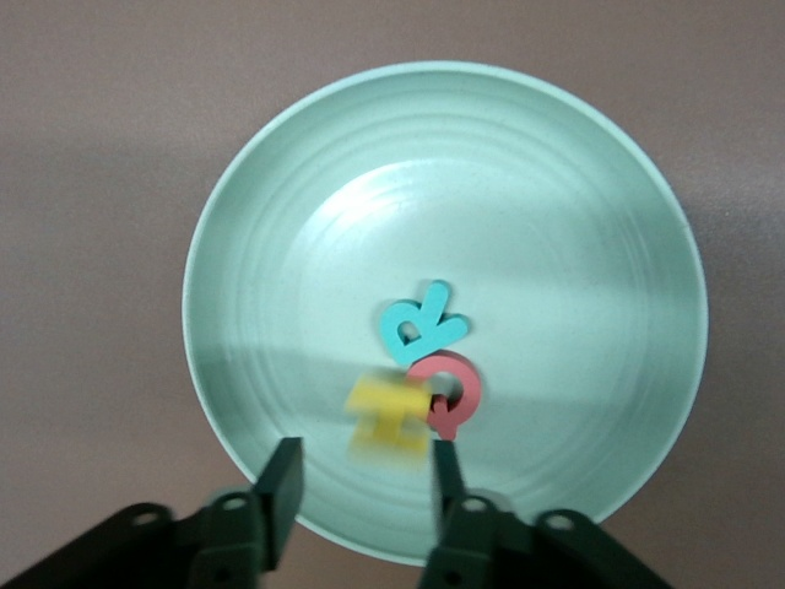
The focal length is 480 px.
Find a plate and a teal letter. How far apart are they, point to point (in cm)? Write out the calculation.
Plate: pixel (552, 221), depth: about 18.6 cm
Teal letter: pixel (420, 325), depth: about 19.7 cm
Offset in the image plane: about 6.6 cm
Depth offset = 19.7 - 18.6 = 1.1 cm
Straight-line distance = sqrt(offset in the image plane^2 + depth offset^2) = sqrt(6.6^2 + 1.1^2) = 6.7 cm
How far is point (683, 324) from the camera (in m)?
0.169
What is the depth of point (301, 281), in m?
0.205
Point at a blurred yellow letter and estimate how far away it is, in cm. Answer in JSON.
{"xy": [390, 414], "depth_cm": 20.3}
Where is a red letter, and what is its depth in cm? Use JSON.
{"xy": [448, 393], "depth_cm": 20.5}
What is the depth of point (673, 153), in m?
0.181
